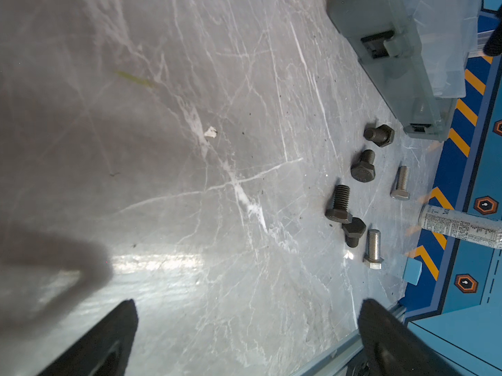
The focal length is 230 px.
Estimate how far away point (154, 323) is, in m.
0.13
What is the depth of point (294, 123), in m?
0.18
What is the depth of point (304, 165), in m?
0.20
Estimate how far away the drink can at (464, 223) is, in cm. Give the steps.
Actual size ≈ 5.4 cm
Opposite edges: (461, 239), (467, 214)
Size in pixels = √((467 − 461)² + (239 − 214)²) = 26 px
Depth = focal length × actual size / size in pixels = 230 × 5.4 / 26 = 47.8 cm
